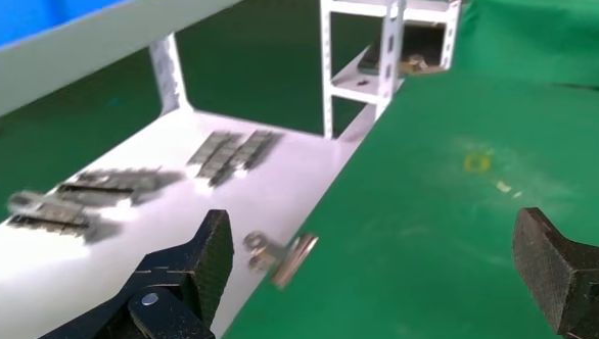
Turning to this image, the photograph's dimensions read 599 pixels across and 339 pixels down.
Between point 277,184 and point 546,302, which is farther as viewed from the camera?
point 277,184

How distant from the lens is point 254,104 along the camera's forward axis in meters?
2.316

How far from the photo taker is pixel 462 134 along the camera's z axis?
2.003 feet

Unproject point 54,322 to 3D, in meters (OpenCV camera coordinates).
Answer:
(-0.281, 0.177, 0.528)

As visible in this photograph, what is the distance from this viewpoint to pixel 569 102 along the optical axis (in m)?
0.672

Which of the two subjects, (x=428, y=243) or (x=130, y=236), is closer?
(x=428, y=243)

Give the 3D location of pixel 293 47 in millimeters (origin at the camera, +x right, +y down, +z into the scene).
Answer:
(-28, -780, 2914)

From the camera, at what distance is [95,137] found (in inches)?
86.96

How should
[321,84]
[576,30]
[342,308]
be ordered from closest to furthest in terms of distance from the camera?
[342,308], [576,30], [321,84]

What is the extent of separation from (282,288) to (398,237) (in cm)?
13.2

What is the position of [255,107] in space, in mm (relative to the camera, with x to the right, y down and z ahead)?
(-218, -310, 2302)

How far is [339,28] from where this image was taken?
2.995m

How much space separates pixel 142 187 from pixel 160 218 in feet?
0.238

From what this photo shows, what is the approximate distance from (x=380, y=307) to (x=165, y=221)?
387 mm

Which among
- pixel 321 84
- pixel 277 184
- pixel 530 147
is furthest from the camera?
pixel 321 84

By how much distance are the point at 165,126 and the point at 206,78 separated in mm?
1784

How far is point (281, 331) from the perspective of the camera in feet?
1.219

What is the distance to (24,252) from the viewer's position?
624mm

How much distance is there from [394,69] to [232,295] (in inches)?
16.36

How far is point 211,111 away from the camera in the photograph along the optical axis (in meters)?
2.281

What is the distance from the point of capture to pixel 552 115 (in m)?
0.643

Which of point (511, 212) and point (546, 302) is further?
point (511, 212)

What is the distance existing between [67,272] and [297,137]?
1.386 feet
